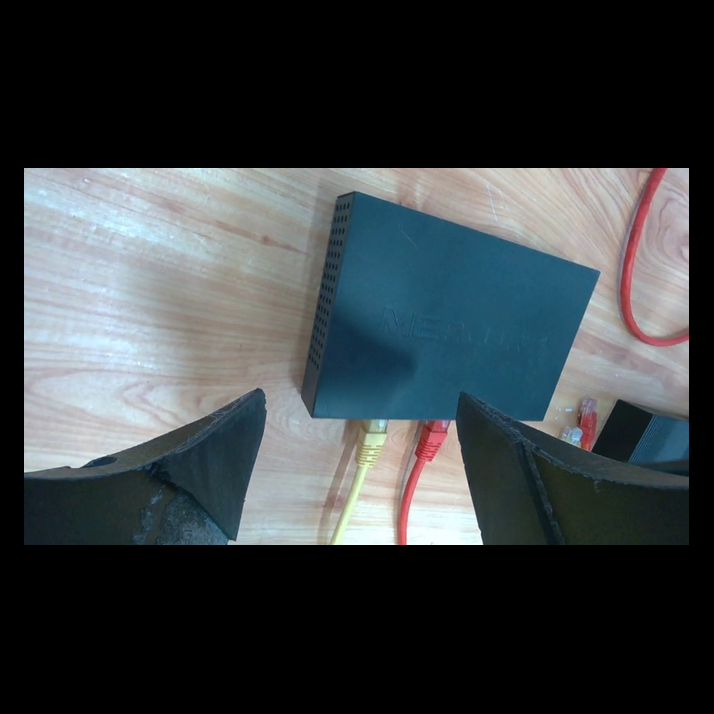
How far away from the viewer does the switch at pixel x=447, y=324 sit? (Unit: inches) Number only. 6.7
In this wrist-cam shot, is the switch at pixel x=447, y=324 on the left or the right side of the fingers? right
